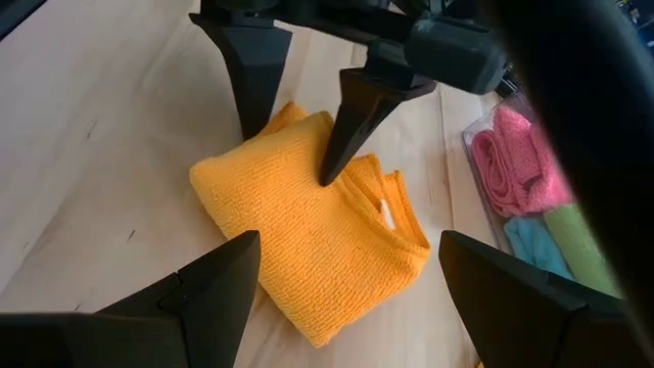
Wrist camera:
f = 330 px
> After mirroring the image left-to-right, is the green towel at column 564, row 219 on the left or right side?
left
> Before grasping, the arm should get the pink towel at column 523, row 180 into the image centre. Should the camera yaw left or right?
right
